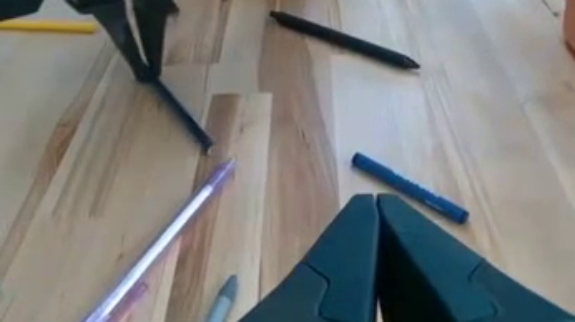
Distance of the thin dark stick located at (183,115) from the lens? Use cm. It's 37.4 centimeters away.
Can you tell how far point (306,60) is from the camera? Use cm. Roughly 41.8 centimeters.
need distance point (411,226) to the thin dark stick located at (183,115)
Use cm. The distance is about 30.3 centimeters.
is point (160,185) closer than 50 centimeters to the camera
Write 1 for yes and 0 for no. 1
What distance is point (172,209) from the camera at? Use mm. 316 millimeters, roughly.
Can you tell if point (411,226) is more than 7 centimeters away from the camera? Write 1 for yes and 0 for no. 1
